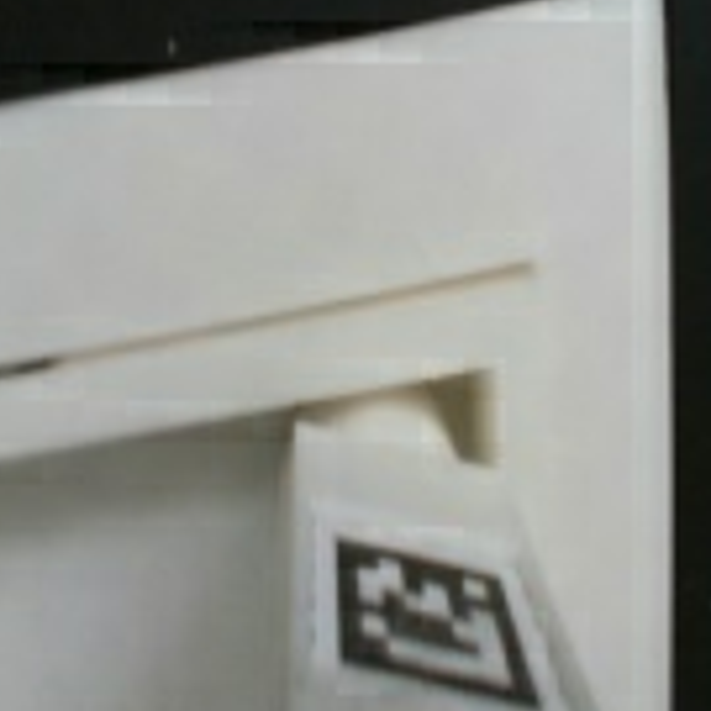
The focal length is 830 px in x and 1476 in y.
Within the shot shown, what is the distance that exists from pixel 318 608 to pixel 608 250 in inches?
2.33

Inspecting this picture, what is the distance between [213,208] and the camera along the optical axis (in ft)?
0.389

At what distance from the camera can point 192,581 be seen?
6.01 inches

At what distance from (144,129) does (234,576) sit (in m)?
0.055

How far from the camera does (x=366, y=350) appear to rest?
12.3cm

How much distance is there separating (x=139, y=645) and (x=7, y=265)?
52 mm

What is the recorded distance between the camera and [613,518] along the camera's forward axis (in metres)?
0.127

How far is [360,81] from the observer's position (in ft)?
0.386

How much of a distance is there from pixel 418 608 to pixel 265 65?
0.050 meters

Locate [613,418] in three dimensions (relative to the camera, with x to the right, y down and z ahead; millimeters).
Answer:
(39, 5, 125)

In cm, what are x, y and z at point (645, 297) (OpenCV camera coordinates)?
(4.3, -0.5, 12.3)

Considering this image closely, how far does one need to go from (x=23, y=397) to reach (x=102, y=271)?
0.015m

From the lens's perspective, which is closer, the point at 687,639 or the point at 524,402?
the point at 524,402

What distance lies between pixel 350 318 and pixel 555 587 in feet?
0.132

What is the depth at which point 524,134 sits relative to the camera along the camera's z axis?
0.393 ft

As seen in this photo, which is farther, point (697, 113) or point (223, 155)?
point (697, 113)

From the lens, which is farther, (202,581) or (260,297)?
(202,581)

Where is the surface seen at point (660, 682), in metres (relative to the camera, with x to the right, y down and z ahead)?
(0.049, 0.030, 0.132)

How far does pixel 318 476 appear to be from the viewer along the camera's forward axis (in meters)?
0.113

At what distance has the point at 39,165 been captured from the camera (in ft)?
0.383

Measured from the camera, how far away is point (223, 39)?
144 mm
